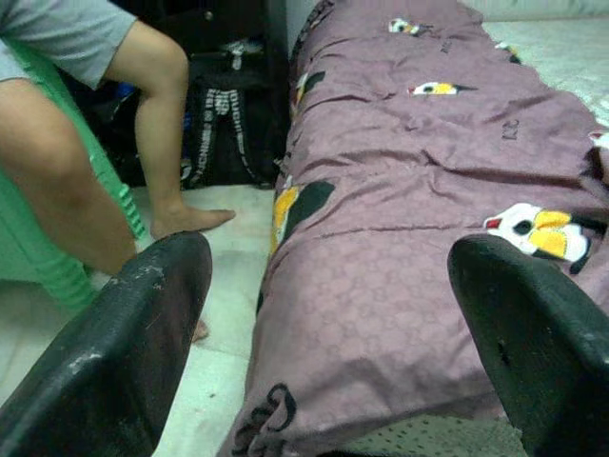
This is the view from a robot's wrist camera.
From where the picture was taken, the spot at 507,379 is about 0.077 m away.
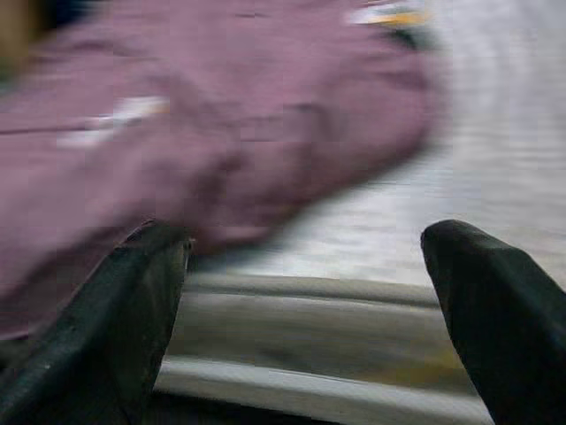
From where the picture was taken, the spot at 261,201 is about 0.208 m away.
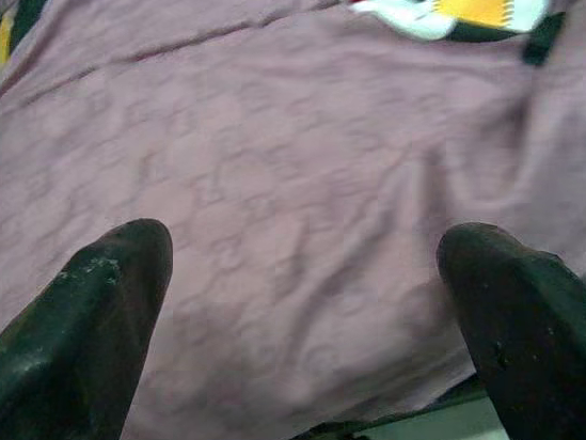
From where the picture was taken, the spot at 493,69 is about 0.183 m away.
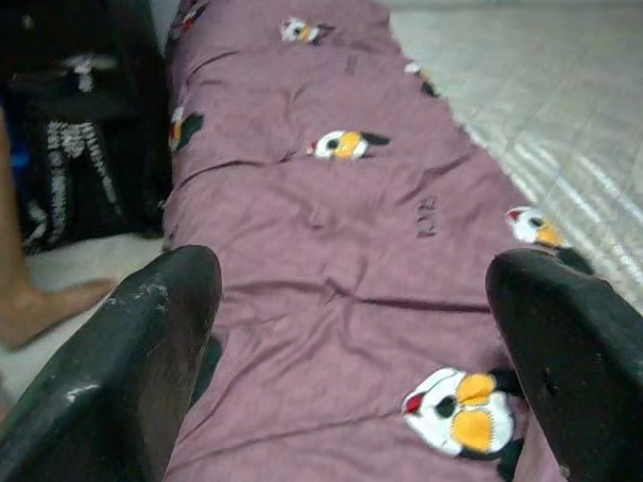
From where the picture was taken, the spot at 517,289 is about 0.087 m away.
